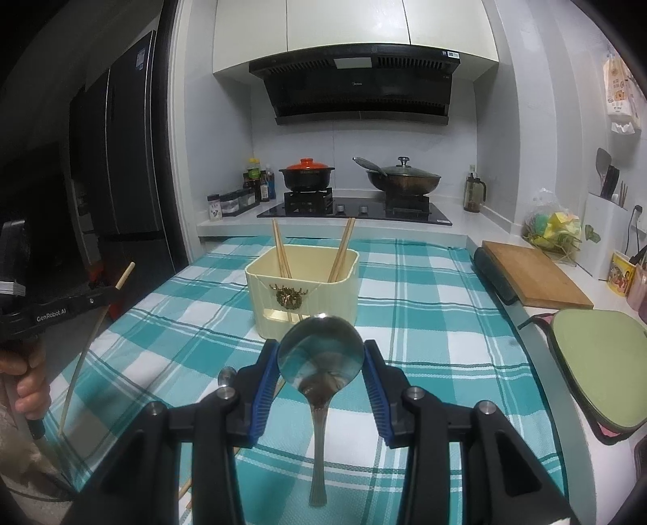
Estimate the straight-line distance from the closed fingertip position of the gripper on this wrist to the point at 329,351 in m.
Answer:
0.030

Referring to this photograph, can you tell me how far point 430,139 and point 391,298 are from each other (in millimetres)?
1020

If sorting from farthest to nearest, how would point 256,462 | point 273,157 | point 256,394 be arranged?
point 273,157 > point 256,462 > point 256,394

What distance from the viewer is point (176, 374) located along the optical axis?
12.83 inches

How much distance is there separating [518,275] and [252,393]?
0.543 metres

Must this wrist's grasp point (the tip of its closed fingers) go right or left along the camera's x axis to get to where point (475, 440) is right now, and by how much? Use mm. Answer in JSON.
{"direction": "right", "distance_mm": 46}

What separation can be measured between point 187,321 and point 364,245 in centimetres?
54.8

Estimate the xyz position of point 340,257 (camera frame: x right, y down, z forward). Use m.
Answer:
(0.036, -0.038, 0.428)

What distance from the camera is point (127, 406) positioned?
0.254 meters

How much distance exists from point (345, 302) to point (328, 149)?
3.689 feet

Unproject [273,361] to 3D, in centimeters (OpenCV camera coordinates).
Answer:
(-2.0, 3.6, 10.3)

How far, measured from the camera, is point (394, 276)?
58.4cm

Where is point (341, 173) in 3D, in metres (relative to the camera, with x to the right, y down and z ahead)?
(0.120, -0.571, 1.250)

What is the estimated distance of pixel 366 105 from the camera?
0.963m

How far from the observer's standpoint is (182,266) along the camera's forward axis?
38.27 inches

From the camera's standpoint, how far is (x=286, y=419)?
0.886 feet

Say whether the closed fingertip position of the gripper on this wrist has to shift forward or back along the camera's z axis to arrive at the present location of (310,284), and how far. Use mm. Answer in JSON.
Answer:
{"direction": "forward", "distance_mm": 197}

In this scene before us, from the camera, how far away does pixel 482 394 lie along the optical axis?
0.264 metres

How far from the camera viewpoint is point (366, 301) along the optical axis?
49.4 centimetres

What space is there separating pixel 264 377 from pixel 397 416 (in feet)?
0.160

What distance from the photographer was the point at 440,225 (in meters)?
0.779

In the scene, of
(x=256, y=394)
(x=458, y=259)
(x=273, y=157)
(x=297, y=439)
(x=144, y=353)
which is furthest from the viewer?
(x=273, y=157)

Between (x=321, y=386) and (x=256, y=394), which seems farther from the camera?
(x=321, y=386)

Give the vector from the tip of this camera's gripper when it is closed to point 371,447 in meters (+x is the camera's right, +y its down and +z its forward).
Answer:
(0.058, 0.153, 0.101)

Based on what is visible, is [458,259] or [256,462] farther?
[458,259]

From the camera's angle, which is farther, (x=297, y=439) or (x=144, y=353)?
(x=144, y=353)

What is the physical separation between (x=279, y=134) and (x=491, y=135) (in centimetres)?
110.6
